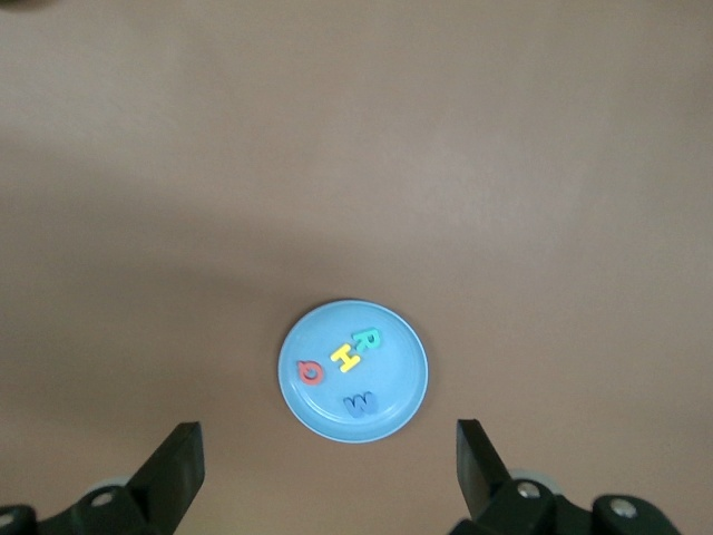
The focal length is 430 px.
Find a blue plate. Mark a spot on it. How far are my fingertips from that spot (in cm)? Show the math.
Where the fingertips would meet: at (330, 426), depth: about 16.4 cm
Blue plate: at (352, 367), depth: about 58.4 cm
Forward = object depth - fingertip depth = 58.4 - 16.4 = 42.0 cm
Right of the fingertips: about 0.2 cm
Down from the fingertips: about 7.3 cm
Total distance = sqrt(forward^2 + right^2 + down^2) = sqrt(42.0^2 + 0.2^2 + 7.3^2) = 42.6 cm
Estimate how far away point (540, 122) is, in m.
0.532
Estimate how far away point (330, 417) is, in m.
0.592
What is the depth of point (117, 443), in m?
0.621
